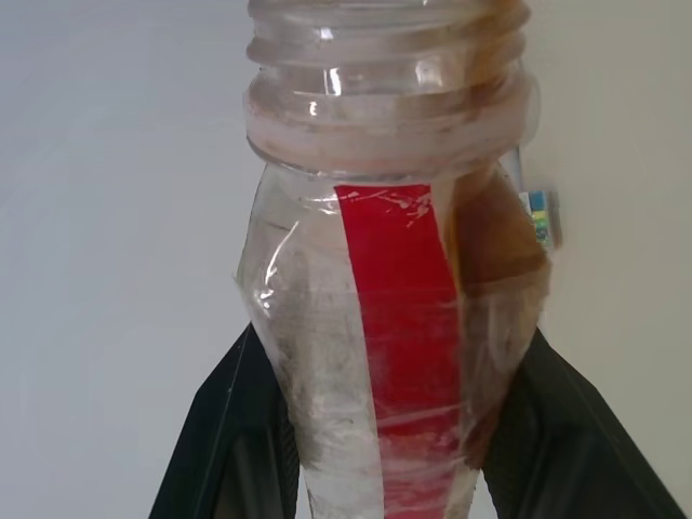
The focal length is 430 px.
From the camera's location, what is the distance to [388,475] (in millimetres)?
72

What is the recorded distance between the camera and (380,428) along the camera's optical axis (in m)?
0.067

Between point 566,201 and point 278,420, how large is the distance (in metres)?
0.510

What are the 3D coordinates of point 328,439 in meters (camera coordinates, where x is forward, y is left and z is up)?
(0.069, 0.003, -0.029)

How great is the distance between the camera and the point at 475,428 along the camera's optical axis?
7.1 centimetres

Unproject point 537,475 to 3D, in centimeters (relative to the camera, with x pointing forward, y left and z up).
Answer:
(6.4, -2.9, -3.3)

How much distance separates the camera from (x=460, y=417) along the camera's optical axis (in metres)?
0.068

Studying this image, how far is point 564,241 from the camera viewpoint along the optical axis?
0.510 m

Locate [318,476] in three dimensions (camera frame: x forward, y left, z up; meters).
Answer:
(0.075, 0.005, -0.038)

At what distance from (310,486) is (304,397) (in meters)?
0.023

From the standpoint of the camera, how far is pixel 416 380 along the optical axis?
0.064 metres

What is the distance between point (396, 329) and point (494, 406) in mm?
23

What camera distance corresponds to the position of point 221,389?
0.067 metres

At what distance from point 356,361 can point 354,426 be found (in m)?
0.012

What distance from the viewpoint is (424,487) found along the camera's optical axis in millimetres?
75

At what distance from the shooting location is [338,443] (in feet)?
0.228
